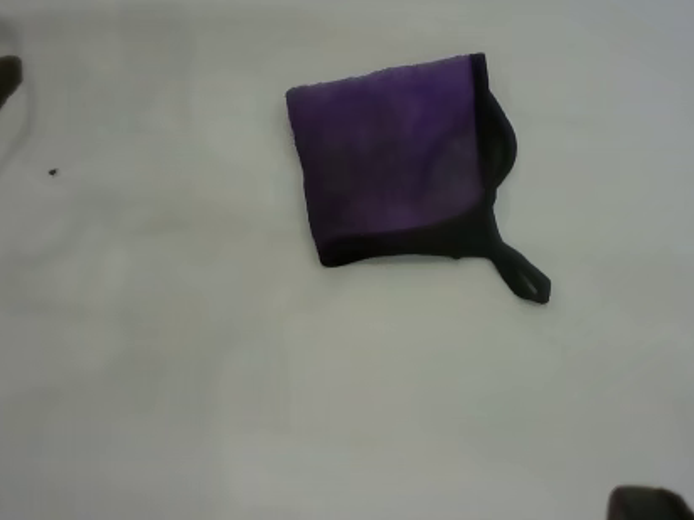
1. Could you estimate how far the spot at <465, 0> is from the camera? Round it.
~0.64 m
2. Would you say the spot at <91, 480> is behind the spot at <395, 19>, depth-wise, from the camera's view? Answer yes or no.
No
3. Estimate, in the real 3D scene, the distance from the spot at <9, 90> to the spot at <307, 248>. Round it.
~0.20 m
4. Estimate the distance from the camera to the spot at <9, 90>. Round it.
~0.60 m
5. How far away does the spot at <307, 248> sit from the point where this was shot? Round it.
~0.55 m
